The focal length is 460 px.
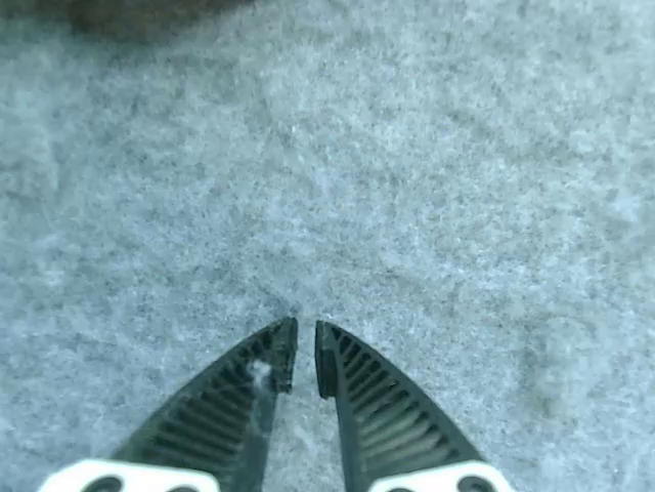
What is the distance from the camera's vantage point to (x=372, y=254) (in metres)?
0.137

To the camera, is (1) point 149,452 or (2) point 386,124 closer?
(1) point 149,452

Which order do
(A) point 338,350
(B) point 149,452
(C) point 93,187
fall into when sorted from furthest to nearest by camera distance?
(C) point 93,187 > (A) point 338,350 > (B) point 149,452

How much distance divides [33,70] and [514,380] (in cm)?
16.8

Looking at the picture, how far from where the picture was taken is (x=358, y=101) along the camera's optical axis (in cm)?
14.2

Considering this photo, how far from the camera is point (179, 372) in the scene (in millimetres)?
129

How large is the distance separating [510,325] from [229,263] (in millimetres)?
84

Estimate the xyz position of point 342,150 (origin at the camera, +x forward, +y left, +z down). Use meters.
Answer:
(0.140, -0.001, -0.029)

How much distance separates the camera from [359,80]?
14.3 cm

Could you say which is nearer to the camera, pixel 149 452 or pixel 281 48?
pixel 149 452

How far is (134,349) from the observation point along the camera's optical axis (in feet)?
0.422

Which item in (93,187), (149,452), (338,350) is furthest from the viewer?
(93,187)

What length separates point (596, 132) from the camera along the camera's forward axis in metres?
0.146

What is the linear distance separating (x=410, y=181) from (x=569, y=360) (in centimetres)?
7.0

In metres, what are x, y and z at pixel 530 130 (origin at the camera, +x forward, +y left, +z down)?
(0.145, -0.060, -0.036)

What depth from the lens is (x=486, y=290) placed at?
0.451 feet

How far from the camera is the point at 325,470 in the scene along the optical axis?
12.8 centimetres

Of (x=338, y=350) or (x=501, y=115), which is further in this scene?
(x=501, y=115)

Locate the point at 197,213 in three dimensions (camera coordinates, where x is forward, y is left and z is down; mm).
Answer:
(135, 41, -10)

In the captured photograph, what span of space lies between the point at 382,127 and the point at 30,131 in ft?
0.339

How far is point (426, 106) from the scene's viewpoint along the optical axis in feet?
0.471

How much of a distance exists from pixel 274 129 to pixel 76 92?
0.059 metres

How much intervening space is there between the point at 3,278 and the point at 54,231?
1.9 cm
